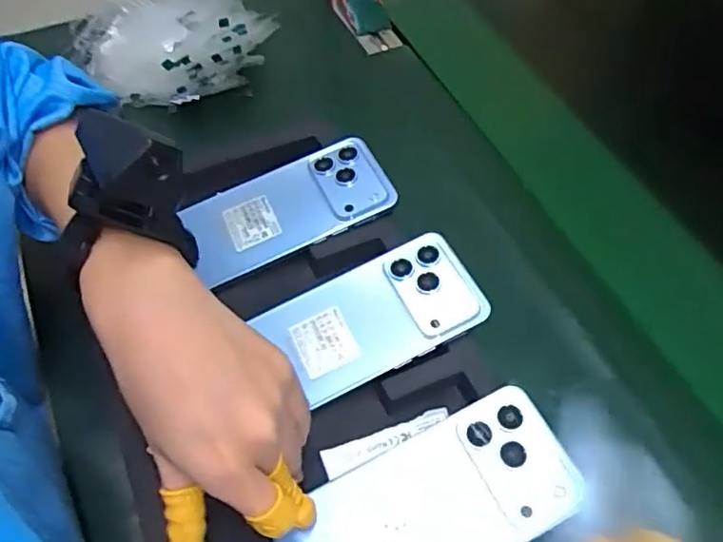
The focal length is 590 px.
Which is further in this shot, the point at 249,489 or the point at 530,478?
the point at 530,478

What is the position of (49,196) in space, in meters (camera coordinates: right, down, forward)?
(-0.177, -0.042, 0.338)

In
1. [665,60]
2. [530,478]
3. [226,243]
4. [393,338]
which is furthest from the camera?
[665,60]

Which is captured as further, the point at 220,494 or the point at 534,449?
the point at 534,449

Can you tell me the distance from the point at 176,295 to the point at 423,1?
52.7 cm

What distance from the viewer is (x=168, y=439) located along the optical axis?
25.5 cm

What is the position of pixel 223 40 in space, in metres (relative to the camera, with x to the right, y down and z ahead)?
(-0.114, -0.189, 0.488)

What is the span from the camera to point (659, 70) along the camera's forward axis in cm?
59.7

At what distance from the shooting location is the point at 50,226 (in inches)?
14.21

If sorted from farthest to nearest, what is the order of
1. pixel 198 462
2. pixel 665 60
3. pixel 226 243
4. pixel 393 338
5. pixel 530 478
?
pixel 665 60
pixel 226 243
pixel 393 338
pixel 530 478
pixel 198 462

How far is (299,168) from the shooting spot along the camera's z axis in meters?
0.455

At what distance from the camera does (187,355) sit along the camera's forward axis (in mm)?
258

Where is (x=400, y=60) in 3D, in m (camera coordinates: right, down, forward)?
(0.039, -0.211, 0.594)

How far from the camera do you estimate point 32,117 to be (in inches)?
12.52

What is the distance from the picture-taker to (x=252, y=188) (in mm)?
448

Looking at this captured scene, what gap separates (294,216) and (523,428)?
0.707 feet

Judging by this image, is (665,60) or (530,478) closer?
(530,478)

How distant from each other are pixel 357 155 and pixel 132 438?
0.826 ft

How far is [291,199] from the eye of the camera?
17.42 inches

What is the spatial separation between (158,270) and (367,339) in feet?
0.507

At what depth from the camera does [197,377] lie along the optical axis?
0.843 feet

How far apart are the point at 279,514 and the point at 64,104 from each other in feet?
0.791

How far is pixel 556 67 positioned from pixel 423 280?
14.74 inches
